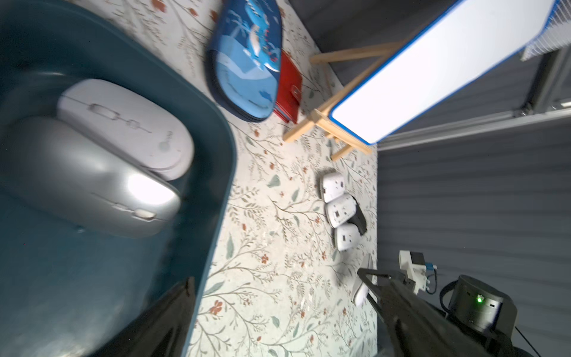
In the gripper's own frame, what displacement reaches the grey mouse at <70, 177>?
13.5 cm to the left / 3.2 cm up / 5.0 cm forward
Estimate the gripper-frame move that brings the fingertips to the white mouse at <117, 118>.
13.3 cm to the left / 5.6 cm up / 10.0 cm forward
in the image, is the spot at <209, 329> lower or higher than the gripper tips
Lower
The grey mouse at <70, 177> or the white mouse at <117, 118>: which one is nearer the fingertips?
The grey mouse
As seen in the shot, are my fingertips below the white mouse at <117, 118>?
Yes
